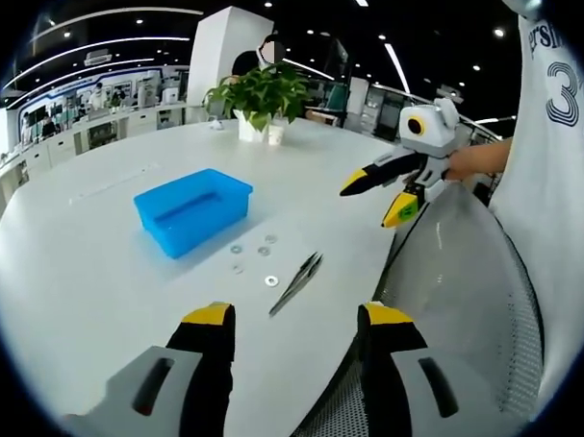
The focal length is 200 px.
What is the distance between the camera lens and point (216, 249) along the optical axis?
26.6 centimetres

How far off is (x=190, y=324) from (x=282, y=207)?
1.017ft

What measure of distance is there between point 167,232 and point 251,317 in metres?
0.135

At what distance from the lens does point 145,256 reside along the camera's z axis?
0.731ft

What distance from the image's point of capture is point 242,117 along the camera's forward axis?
28.33 inches

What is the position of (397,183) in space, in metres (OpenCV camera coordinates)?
(0.369, -0.120, 0.633)

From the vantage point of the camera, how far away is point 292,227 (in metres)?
0.337

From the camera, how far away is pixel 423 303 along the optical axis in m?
0.186

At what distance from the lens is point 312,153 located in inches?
29.32

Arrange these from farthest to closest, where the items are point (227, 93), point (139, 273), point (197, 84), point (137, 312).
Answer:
1. point (197, 84)
2. point (227, 93)
3. point (139, 273)
4. point (137, 312)

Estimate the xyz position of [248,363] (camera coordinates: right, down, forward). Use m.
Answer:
(-0.040, 0.133, 0.148)

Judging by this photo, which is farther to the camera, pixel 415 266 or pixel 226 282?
pixel 415 266

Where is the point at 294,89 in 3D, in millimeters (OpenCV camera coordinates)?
(9, -467, 630)

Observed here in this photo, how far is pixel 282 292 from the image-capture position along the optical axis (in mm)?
226

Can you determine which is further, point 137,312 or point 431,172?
point 431,172

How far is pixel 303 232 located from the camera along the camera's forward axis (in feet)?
1.076

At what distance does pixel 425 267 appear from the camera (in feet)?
0.765

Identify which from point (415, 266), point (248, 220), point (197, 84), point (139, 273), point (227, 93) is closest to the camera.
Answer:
point (139, 273)

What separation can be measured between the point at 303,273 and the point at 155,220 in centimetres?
25.3

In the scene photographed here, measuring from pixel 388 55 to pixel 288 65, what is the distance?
440.6cm

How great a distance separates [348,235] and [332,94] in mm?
1687

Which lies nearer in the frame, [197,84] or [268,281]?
[268,281]

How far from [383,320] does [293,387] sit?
4.72 inches
